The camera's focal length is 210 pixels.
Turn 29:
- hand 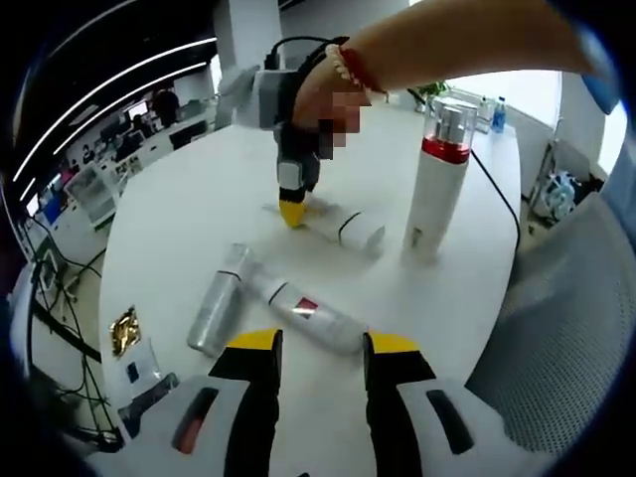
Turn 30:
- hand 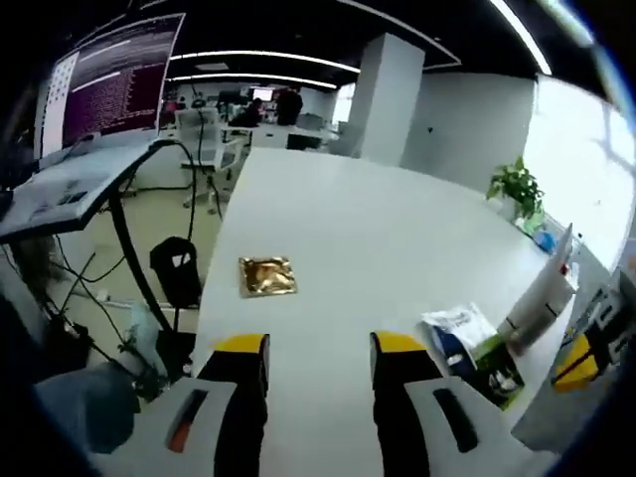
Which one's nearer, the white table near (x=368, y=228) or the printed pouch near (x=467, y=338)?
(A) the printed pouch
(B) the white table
A
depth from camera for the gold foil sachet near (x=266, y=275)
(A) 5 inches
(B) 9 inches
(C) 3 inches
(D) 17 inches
B
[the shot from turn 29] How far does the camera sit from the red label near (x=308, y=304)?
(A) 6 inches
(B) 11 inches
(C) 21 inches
A
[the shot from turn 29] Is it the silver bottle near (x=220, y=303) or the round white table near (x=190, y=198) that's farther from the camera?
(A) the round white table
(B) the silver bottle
A
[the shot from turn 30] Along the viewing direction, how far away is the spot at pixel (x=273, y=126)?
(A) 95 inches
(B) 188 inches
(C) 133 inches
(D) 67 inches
A
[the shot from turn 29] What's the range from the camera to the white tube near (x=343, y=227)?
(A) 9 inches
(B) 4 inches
A
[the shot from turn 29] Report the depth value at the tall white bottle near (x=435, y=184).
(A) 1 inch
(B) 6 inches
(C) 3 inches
B
